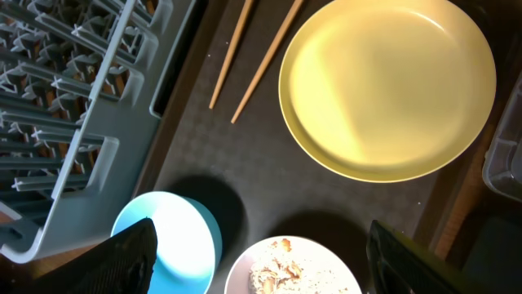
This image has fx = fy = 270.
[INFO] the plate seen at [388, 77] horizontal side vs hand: right
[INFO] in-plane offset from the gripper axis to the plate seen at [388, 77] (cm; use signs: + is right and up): 12.6, 2.4
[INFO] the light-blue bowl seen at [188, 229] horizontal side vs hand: left
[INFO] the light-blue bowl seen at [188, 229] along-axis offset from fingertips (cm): 15.7
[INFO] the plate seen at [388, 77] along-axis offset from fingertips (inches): 7.6
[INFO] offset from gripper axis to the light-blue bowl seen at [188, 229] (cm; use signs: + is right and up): -8.0, -13.5
